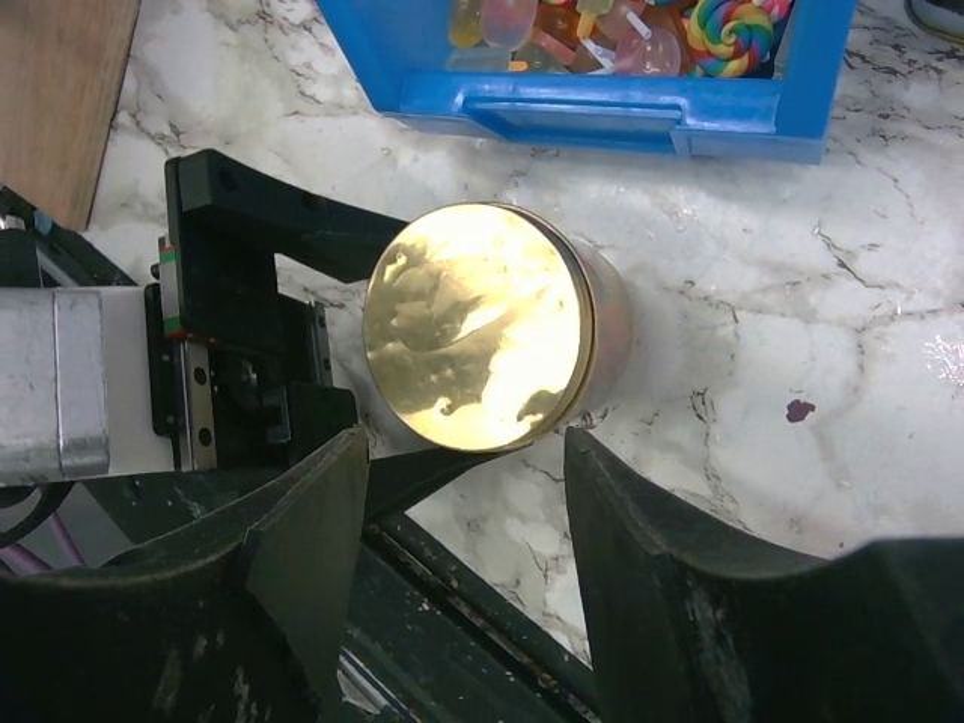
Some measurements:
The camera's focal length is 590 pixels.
How far are the pincers' tips from the gold lid @ x=476, y=305?
A) 1.7 cm B) 3.1 cm C) 5.5 cm
Answer: C) 5.5 cm
